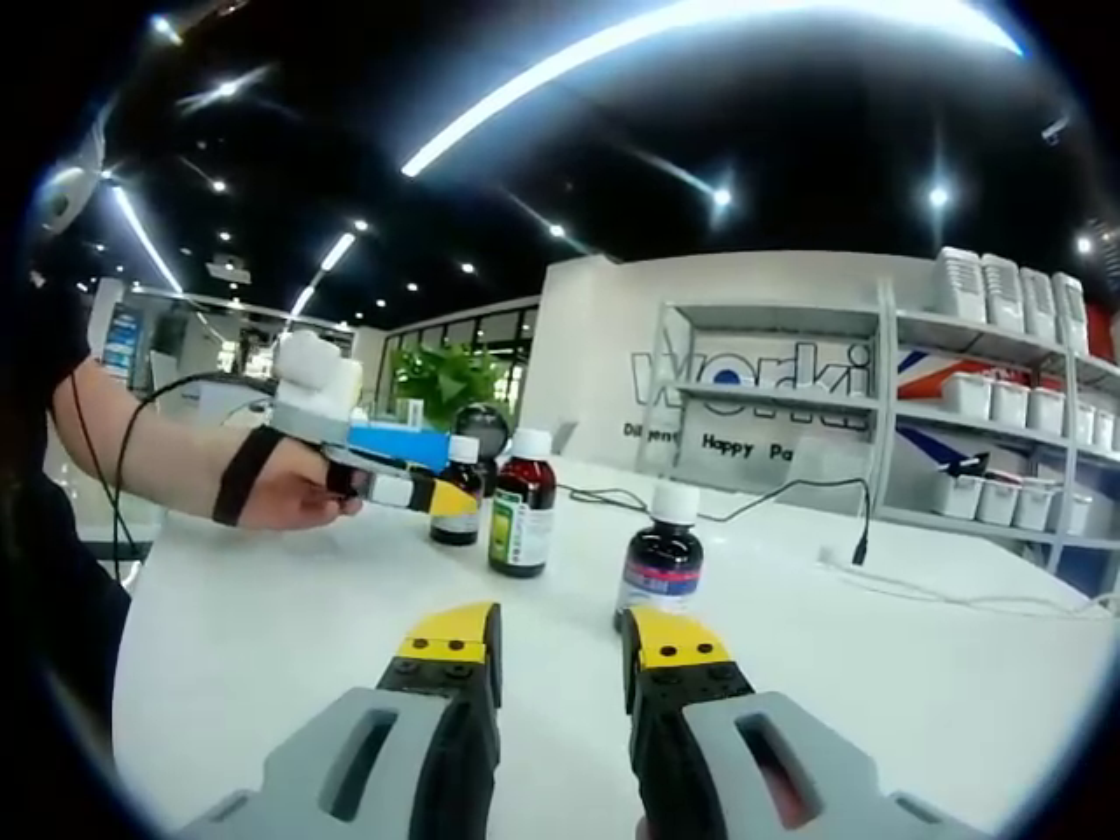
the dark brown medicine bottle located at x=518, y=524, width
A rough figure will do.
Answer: About 4 centimeters
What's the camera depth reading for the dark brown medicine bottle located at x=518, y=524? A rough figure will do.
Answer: About 27 centimeters
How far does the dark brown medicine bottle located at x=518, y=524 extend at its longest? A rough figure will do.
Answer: About 12 centimeters
